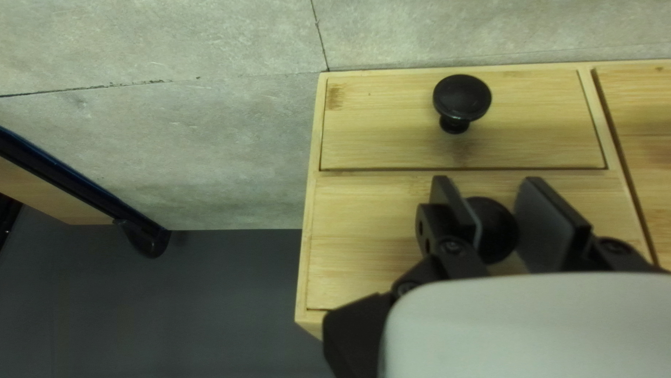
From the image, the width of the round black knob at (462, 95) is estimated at 0.029 m.
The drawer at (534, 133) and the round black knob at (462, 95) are 0.050 m apart.
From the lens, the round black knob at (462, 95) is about 0.196 m away.
